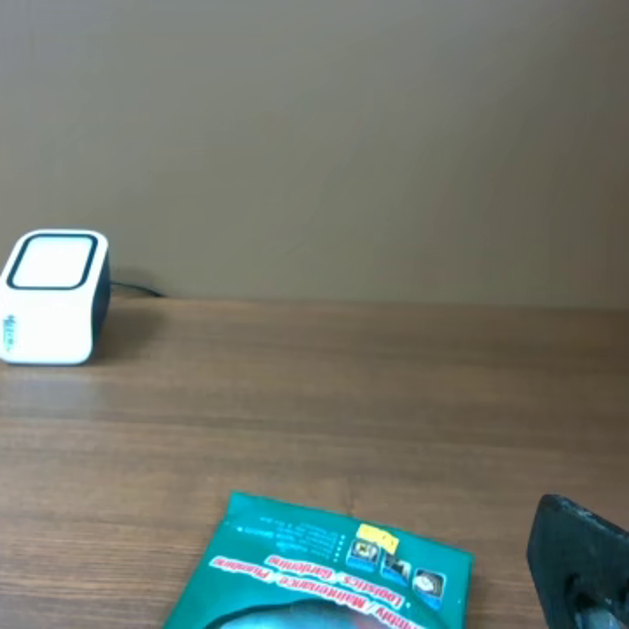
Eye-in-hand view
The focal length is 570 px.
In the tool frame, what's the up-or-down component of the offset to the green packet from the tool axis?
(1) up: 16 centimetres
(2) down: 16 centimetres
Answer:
2
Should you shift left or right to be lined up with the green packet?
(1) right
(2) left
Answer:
1
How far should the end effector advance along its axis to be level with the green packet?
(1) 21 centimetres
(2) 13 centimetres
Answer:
2
